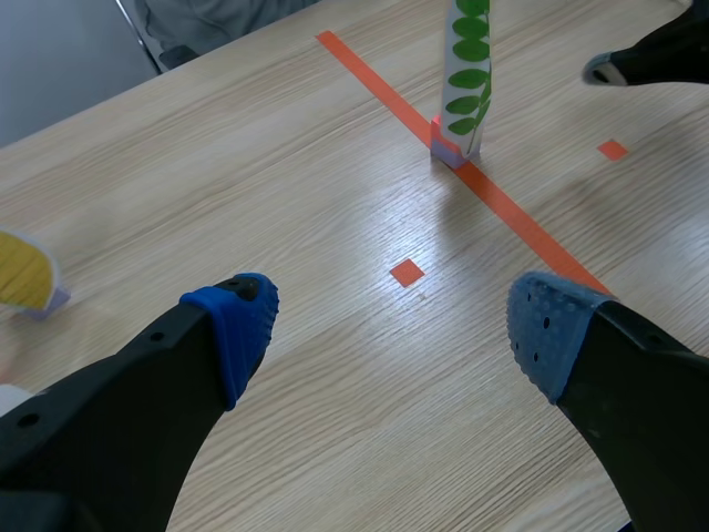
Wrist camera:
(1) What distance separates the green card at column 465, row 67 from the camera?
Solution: It's roughly 30.5 centimeters from the lens.
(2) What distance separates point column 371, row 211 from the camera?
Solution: It's roughly 37.7 centimeters from the lens.
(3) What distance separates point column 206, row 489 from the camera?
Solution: It's roughly 28.2 centimeters from the lens.
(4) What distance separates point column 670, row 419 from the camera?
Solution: It's roughly 7.7 centimeters from the lens.
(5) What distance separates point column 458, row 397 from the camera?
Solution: It's roughly 29.2 centimeters from the lens.
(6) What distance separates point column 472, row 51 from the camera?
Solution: It's roughly 29.4 centimeters from the lens.
